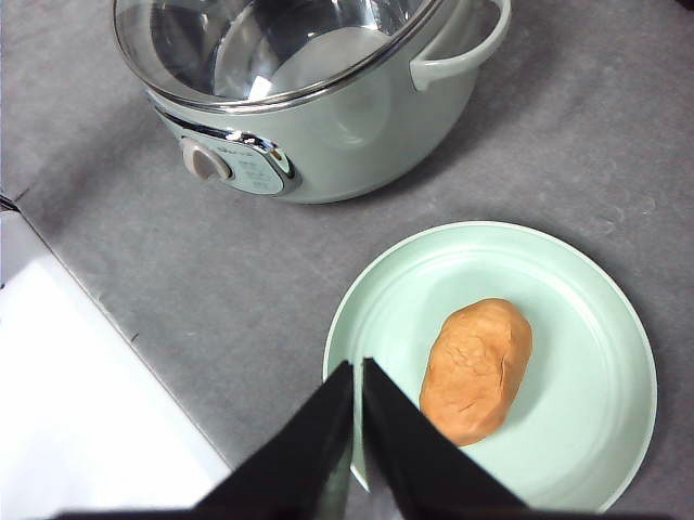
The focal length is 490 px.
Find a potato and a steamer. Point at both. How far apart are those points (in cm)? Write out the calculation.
Potato: at (476, 369), depth ≈ 27.6 cm
Steamer: at (316, 98), depth ≈ 27.5 cm
Difference across the image ≈ 17.7 cm
Depth difference = 27.6 - 27.5 = 0.1 cm
Total distance = √(difference across the image² + depth difference²) = √(17.7² + 0.1²) = 17.7 cm
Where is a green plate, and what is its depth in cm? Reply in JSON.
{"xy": [580, 314], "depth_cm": 32.0}
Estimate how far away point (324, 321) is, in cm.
36.9
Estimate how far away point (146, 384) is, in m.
0.387
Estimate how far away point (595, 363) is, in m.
0.308
